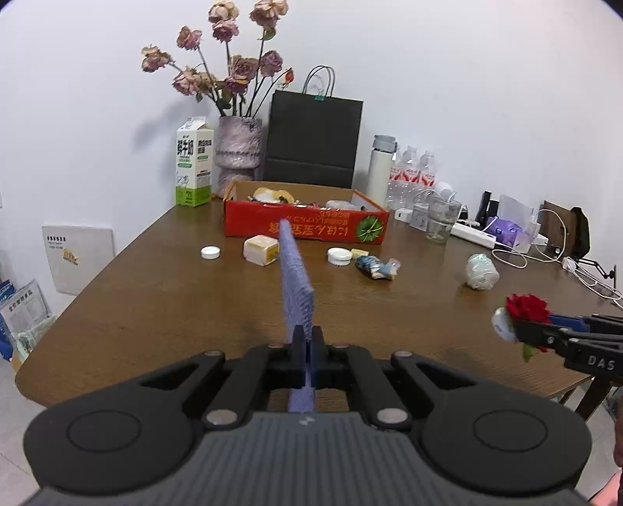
[request] At which pixel can you see a crumpled wrapper, and how far away, in cm?
[reply] (376, 267), 43.9 cm
[request] Locate any box with one point.
[reply] (308, 228)
[request] Is a foil ball in the frame? Write 1 for yes and 0 for no.
[reply] 1
[request] How far back from the lens is point (460, 330)? Answer in a sentence.
[reply] The depth is 34.1 cm.
[request] Who's closer to the camera, point (117, 313) or point (168, 379)? Tell me briefly.
[reply] Point (168, 379), I think.
